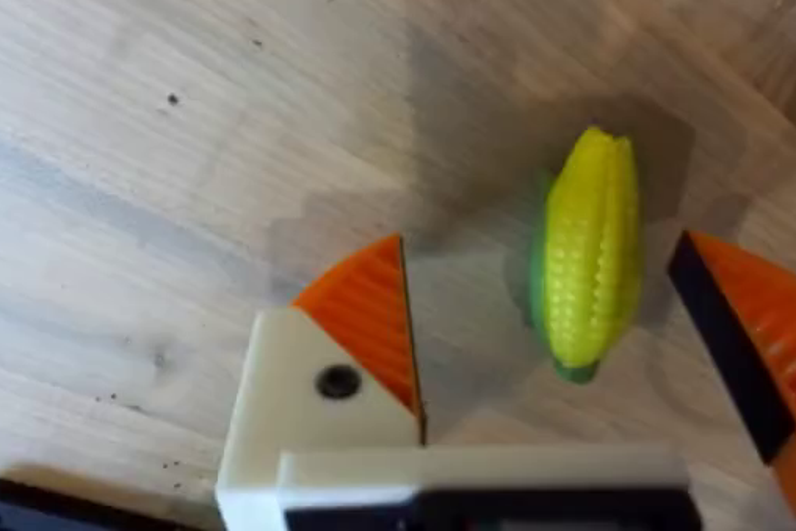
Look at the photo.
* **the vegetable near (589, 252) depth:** 185 millimeters
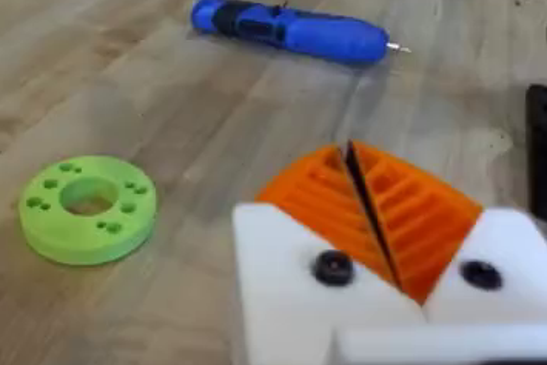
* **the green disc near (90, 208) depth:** 383 millimeters
